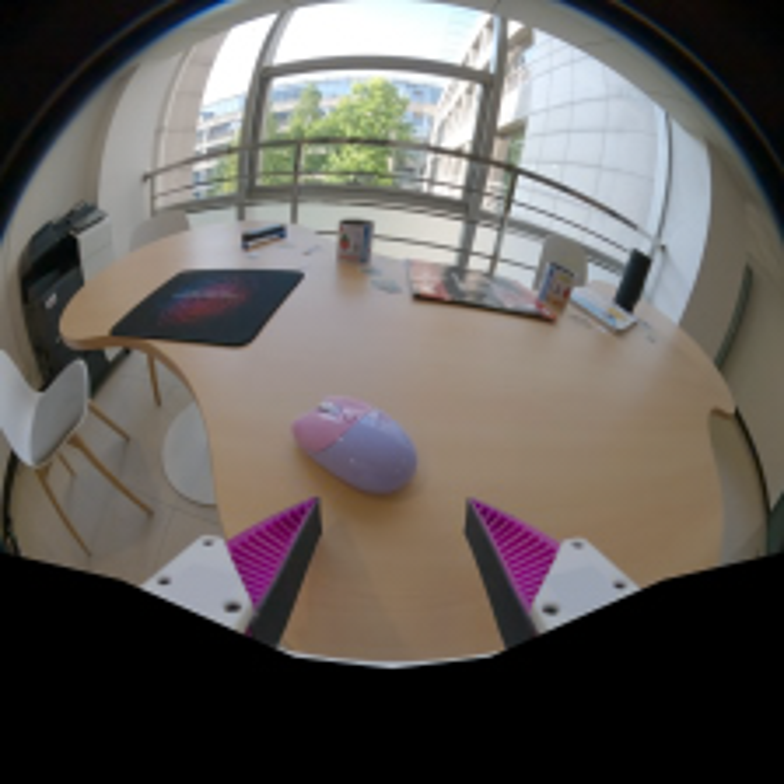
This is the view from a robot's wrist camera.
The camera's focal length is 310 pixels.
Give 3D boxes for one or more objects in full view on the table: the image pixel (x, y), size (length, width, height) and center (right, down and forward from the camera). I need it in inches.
purple computer mouse: [351, 439], [3.5, 2.1, 1.4], [-1.1, 1.7, 8.7] in

